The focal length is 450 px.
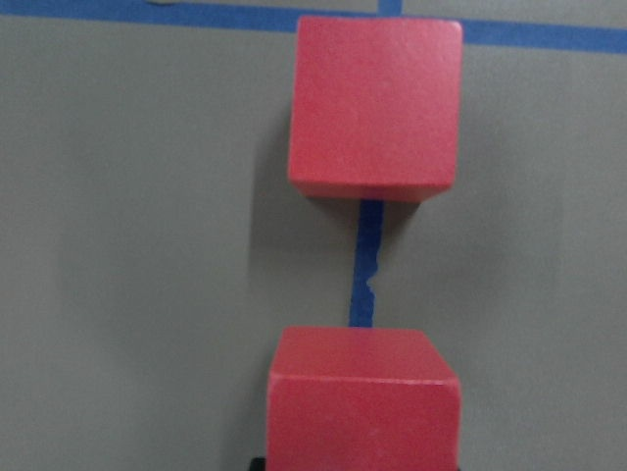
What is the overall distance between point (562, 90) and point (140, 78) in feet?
0.568

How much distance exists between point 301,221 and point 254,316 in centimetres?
4.4

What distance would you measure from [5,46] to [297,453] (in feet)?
0.664

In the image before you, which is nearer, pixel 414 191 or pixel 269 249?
pixel 414 191

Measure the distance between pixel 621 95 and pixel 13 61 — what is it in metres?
0.253

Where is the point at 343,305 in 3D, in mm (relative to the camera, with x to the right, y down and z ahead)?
(12, 29, 182)

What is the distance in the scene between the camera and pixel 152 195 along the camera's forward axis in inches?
7.43

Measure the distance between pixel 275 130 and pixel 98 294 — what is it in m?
0.101

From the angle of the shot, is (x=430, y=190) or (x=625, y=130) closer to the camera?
(x=430, y=190)

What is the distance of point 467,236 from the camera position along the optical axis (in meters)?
0.182

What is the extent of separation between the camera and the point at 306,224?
0.184 metres

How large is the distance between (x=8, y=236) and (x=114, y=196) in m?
0.049

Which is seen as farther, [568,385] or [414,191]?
[568,385]

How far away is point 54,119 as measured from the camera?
191 millimetres

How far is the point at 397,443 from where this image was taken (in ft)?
0.371

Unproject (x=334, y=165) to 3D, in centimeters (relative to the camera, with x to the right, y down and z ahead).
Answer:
(0.6, -2.0, 13.3)

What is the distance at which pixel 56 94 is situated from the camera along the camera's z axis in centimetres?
19.1

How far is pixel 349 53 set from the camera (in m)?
0.132

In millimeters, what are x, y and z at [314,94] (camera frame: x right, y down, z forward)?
(0, -41, 133)

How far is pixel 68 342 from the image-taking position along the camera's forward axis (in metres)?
0.189

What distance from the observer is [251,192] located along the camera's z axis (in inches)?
7.34
